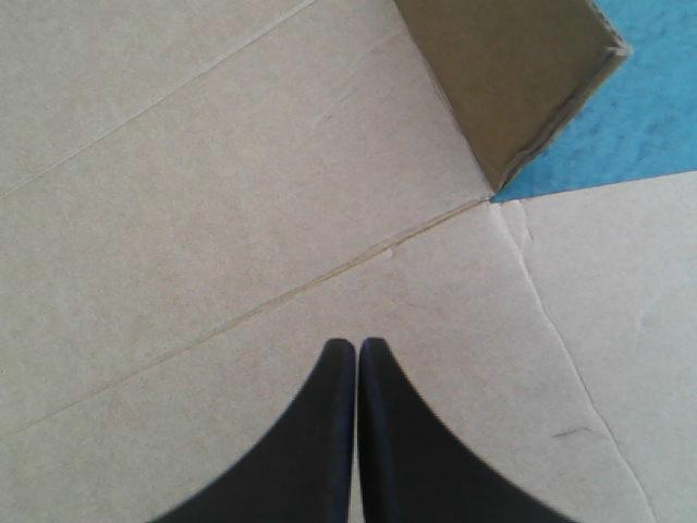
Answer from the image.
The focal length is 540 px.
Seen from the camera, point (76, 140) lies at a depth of 23.7 cm.
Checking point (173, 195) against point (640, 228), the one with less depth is point (640, 228).
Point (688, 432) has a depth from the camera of 17.3 cm.
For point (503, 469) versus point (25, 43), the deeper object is point (25, 43).
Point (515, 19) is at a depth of 13.0 cm.
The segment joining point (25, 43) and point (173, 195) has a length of 10.5 cm.
